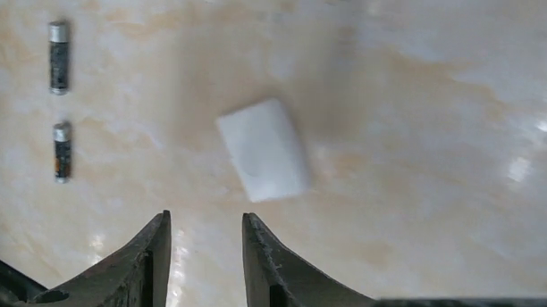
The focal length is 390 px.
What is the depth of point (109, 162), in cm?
25.0
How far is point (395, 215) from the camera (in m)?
0.178
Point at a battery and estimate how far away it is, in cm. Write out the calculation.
Position in the image: (59, 28)
Endpoints: (58, 21), (58, 95)
Size in pixels = 95 - 21 = 74 px
Physical size: about 4.3 cm
Depth = focal length * physical size / size in pixels = 390 * 4.3 / 74 = 22.7 cm
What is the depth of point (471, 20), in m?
0.138
